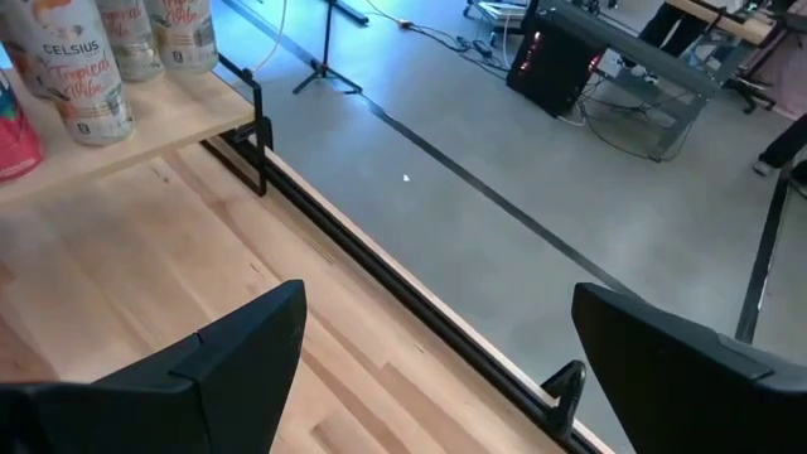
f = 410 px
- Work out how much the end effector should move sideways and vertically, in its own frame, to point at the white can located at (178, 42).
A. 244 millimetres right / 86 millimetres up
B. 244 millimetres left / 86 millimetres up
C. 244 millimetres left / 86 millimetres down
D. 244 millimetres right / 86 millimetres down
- B.
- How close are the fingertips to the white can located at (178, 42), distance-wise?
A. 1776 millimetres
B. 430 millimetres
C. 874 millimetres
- B.
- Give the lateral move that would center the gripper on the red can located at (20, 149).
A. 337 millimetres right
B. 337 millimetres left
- B.
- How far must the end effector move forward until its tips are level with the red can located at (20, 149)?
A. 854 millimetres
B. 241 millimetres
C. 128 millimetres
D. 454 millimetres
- B.
